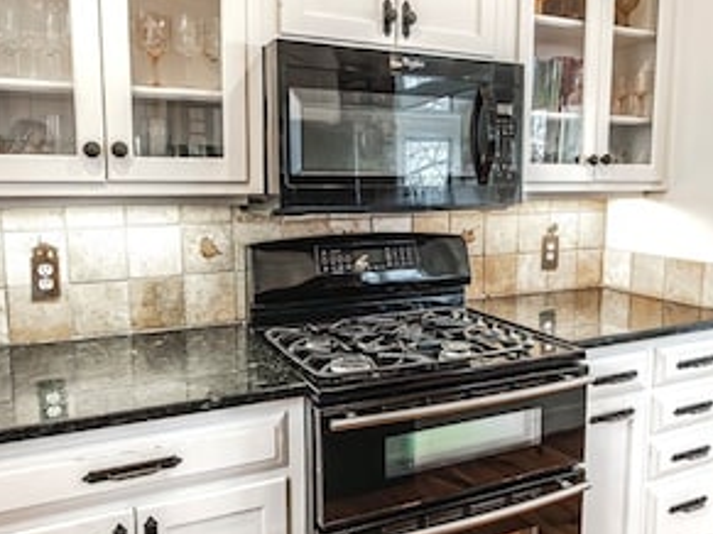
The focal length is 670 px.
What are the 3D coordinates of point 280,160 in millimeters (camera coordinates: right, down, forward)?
(-188, -269, 1664)

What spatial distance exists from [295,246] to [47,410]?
2.81ft

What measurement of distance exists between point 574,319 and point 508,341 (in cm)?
46

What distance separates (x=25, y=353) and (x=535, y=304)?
1.64 m

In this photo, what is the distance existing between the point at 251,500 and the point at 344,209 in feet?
2.42

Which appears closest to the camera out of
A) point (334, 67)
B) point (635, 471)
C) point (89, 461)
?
point (89, 461)

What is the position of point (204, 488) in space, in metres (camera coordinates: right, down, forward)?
(-0.33, 0.48, 1.48)

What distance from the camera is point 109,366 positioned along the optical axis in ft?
5.49

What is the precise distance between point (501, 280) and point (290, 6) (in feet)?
4.21

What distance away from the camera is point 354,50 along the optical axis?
168 centimetres

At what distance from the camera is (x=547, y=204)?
100 inches

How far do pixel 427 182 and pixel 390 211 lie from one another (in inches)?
5.6

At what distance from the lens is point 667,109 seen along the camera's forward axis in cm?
232

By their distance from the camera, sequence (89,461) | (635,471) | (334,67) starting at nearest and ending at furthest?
(89,461)
(334,67)
(635,471)

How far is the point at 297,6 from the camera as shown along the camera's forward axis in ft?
5.72

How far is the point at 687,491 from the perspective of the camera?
2.20m

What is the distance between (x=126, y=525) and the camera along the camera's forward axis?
1412mm

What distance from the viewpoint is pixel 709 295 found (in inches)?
89.0

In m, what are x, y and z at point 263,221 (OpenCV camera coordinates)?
(-0.29, -0.14, 2.08)

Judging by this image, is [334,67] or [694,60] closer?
[334,67]

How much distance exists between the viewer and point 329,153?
1716mm

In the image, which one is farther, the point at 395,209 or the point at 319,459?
the point at 395,209
